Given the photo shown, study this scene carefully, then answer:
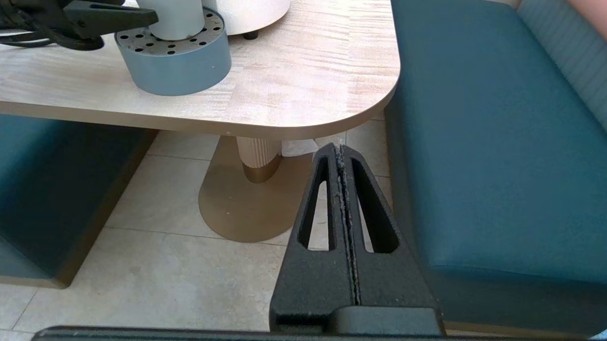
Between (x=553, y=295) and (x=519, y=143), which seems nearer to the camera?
(x=553, y=295)

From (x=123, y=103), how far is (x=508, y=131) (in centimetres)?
81.7

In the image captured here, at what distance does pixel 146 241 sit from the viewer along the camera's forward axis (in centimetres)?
101.1

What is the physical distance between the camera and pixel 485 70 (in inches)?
36.61

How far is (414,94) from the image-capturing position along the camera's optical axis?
33.63 inches

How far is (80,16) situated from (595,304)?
92.7 cm

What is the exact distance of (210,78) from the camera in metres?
0.365

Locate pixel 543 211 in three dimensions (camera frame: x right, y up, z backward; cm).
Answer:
(48.2, -8.1, -61.7)

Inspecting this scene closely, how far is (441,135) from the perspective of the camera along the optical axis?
0.749 m

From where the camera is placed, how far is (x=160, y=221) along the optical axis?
41.65 inches

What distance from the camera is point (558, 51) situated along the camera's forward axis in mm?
1019

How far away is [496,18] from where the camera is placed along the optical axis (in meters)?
1.141

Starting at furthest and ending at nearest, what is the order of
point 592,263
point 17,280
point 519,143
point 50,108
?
point 17,280
point 519,143
point 592,263
point 50,108

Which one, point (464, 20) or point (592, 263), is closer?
point (592, 263)

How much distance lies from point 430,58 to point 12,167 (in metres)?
1.125

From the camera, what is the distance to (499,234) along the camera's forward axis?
0.583 m

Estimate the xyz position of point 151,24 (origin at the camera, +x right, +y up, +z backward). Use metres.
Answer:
(-0.152, 0.146, -0.312)

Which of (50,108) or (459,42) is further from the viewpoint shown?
(459,42)

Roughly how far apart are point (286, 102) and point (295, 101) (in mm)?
10

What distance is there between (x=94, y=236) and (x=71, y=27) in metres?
0.866

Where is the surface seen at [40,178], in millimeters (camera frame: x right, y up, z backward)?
(-626, -19, -746)

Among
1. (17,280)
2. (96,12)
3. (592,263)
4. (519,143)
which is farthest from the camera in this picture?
(17,280)

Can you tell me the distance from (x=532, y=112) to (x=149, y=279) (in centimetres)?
117.3
